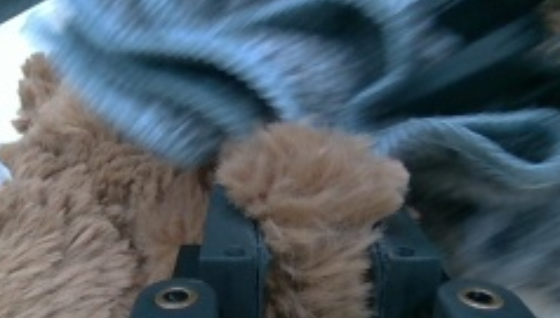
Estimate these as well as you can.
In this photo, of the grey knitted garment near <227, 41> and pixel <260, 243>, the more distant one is the grey knitted garment near <227, 41>.
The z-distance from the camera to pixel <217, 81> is 9.5 centimetres.
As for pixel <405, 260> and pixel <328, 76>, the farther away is pixel <328, 76>.
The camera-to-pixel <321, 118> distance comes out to 10.2 centimetres.
